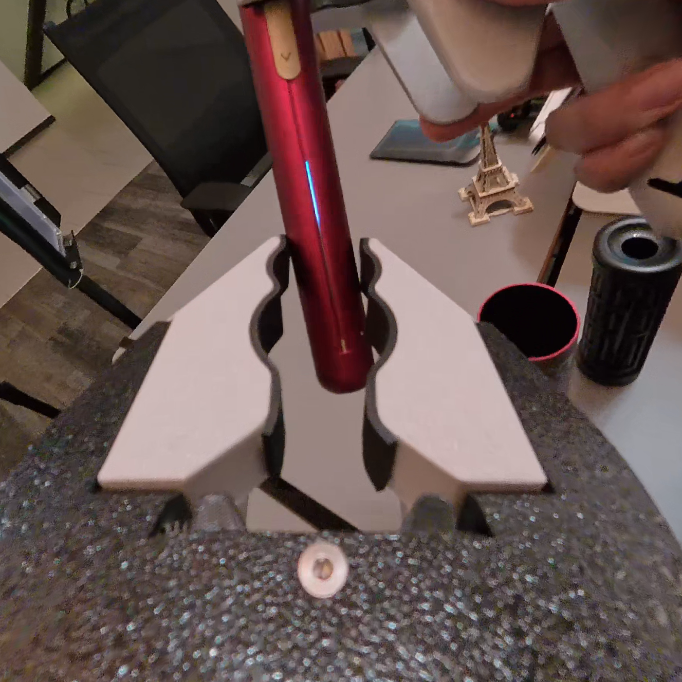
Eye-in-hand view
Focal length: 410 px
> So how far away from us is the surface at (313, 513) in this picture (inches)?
Approx. 19in.
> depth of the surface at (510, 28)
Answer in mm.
Approx. 97mm.
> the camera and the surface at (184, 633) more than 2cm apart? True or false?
True.
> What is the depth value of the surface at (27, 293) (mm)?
Approx. 2419mm.
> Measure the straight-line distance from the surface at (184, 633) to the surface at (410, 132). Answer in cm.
Approx. 82cm.
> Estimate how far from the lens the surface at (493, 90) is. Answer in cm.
Approx. 10cm.
